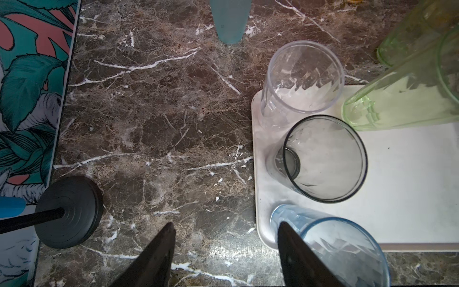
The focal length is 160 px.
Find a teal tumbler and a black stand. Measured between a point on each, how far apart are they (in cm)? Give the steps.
Teal tumbler: pixel (230, 11), depth ≈ 27.7 cm
Black stand: pixel (66, 217), depth ≈ 27.4 cm
Gap in the image plane ≈ 43.3 cm
Depth gap = 27.7 − 27.4 = 0.3 cm
Total distance = √(gap in the image plane² + depth gap²) = √(43.3² + 0.3²) = 43.3 cm
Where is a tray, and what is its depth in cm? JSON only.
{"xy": [404, 205], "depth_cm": 27.6}
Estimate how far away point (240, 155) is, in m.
0.305
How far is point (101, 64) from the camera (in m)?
0.351
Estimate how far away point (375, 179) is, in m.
0.286
